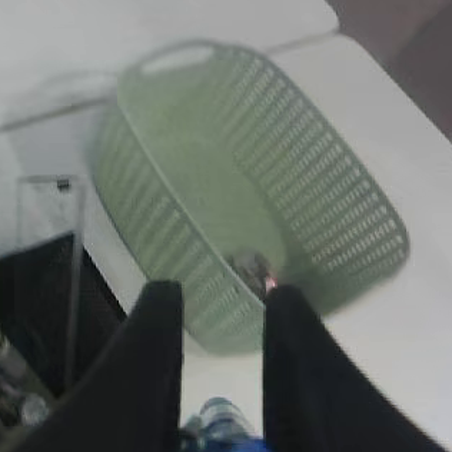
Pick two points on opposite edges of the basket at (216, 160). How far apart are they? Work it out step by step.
True size ~ 17.1 cm
Edges: (134, 255), (329, 125)
Size in the image = sqrt((329 - 134)**2 + (255 - 125)**2) = 234 px
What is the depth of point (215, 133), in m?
0.576
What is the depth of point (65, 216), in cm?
32.4
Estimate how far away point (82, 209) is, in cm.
32.5
